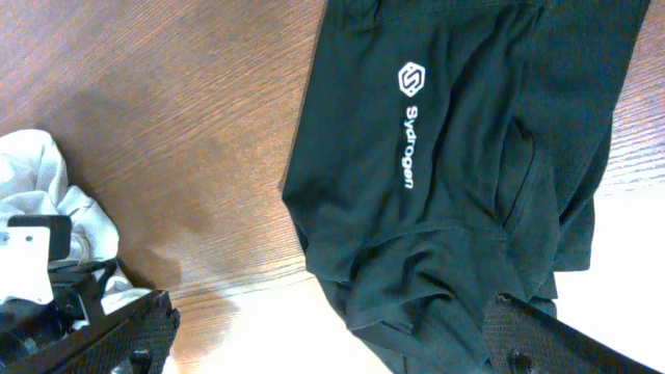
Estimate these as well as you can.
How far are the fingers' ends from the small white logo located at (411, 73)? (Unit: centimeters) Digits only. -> 20.2
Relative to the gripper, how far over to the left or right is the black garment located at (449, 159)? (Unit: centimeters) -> right by 8.4
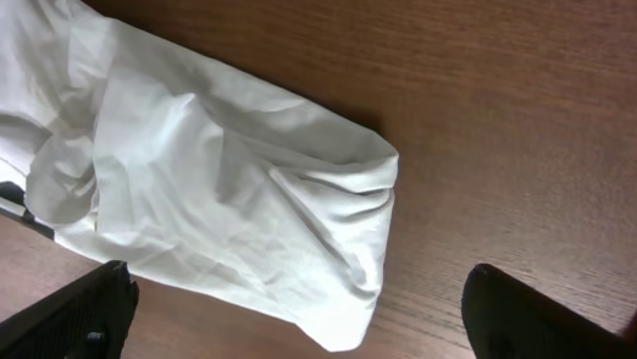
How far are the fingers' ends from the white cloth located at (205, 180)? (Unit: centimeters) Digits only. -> 16.9
